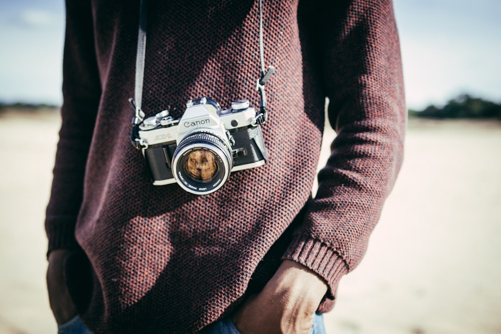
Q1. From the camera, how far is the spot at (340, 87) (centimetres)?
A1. 45.6 centimetres

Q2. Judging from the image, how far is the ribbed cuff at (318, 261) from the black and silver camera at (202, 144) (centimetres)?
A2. 17.5 centimetres

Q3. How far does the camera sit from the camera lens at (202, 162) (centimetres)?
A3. 41.9 centimetres

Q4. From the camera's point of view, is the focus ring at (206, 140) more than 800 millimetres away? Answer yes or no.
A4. no

